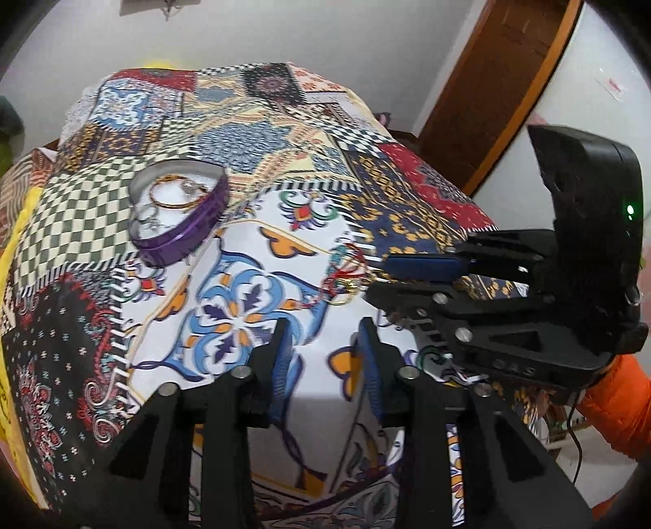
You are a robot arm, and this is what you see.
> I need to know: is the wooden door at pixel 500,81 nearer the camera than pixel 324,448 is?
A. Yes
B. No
B
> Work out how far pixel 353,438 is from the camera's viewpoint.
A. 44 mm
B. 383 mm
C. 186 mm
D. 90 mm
D
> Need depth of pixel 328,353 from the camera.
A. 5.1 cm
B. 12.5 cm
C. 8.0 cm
B
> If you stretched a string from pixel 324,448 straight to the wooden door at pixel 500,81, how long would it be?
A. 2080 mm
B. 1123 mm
A
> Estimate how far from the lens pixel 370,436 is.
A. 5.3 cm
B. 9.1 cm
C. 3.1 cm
B
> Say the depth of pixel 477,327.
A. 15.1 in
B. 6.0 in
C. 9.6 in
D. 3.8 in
D
